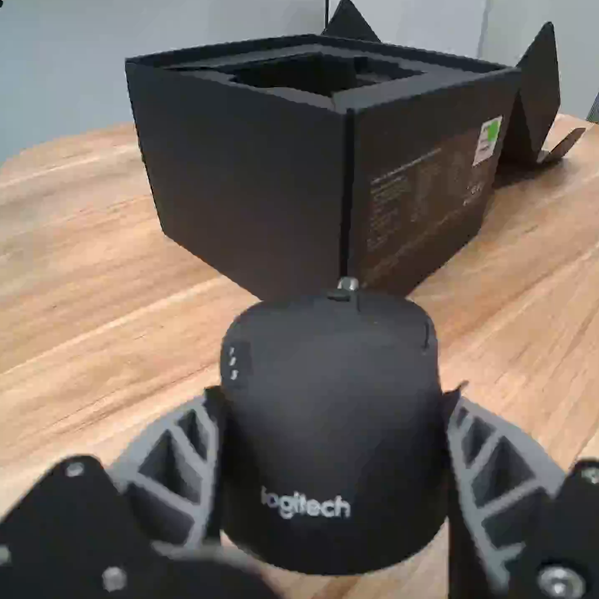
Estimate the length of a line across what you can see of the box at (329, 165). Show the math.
Actual span ≈ 28.9 cm
Endpoints: (147, 170), (496, 161)
Span in pixels = √((496 − 147)² + (170 − 161)²) = 349 px
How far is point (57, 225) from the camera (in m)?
0.386
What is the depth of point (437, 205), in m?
0.281
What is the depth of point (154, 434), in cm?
8.4
